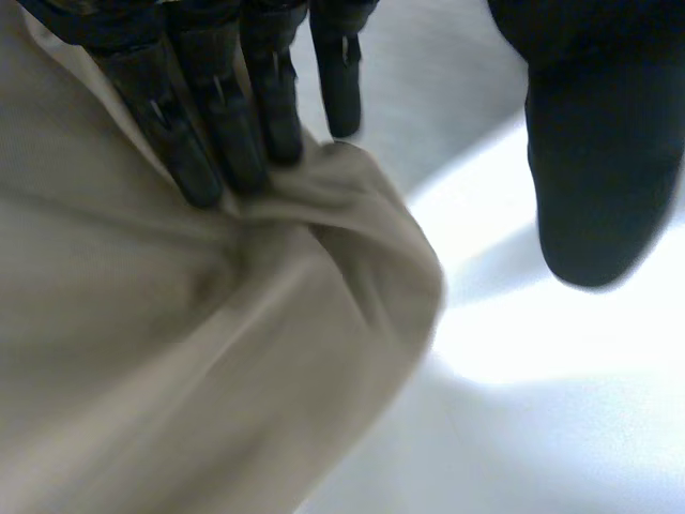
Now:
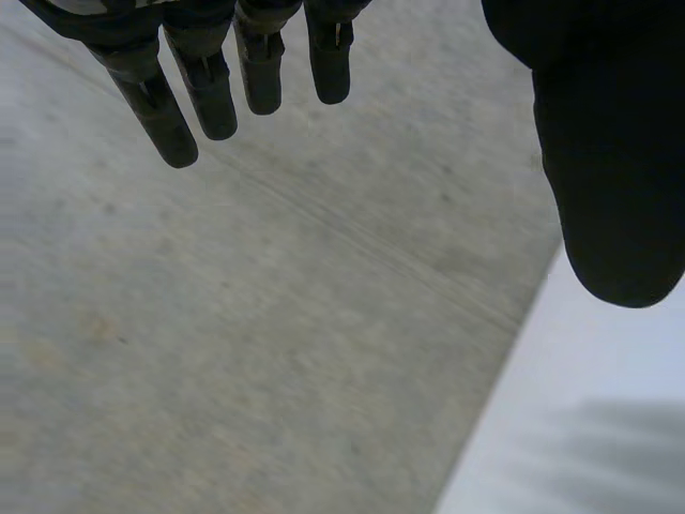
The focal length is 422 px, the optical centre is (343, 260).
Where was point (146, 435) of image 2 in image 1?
out of view
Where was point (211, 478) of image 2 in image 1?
out of view
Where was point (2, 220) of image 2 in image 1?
out of view
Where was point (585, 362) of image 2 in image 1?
out of view
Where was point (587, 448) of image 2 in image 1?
out of view
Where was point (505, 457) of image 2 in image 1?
out of view
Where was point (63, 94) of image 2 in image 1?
out of view
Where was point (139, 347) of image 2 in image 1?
out of view
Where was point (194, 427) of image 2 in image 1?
out of view
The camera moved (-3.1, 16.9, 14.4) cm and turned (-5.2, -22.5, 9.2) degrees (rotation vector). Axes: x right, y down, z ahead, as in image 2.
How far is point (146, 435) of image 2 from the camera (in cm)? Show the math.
Same point in image 1: out of view, so can't triangulate
Depth by eye ~ 43.0 cm
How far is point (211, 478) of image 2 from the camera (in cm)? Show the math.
Same point in image 1: out of view, so can't triangulate
Depth by eye ~ 42.2 cm
